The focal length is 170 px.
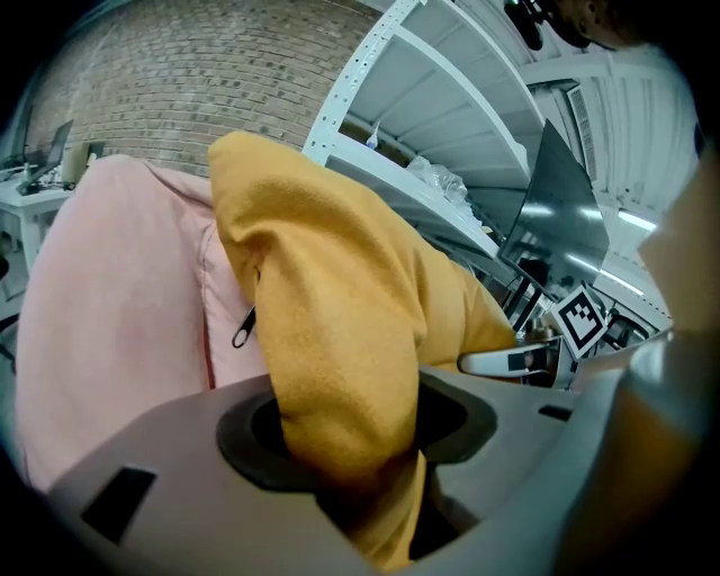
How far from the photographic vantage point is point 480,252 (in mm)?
766

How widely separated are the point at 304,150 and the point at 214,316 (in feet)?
1.096

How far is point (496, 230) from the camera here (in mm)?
1390

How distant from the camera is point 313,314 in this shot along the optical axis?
67mm

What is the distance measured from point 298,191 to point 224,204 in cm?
5.3

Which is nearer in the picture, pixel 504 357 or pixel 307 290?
pixel 307 290

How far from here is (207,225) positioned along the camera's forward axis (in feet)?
0.412

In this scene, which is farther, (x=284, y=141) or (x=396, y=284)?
(x=284, y=141)

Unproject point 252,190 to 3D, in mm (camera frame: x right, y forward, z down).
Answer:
(-58, 78, -53)

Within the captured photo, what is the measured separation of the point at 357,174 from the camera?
370mm

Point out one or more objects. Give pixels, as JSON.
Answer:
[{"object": "seat", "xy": [114, 327]}]

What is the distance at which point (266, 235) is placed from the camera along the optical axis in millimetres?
77

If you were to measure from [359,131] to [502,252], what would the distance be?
0.965 meters

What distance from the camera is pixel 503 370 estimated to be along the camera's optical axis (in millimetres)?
158

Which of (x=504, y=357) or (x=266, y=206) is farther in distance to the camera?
(x=504, y=357)

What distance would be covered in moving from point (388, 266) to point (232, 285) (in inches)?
4.95

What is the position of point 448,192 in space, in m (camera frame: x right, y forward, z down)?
(0.271, 0.441, -0.283)

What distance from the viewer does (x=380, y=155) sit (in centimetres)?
32.1
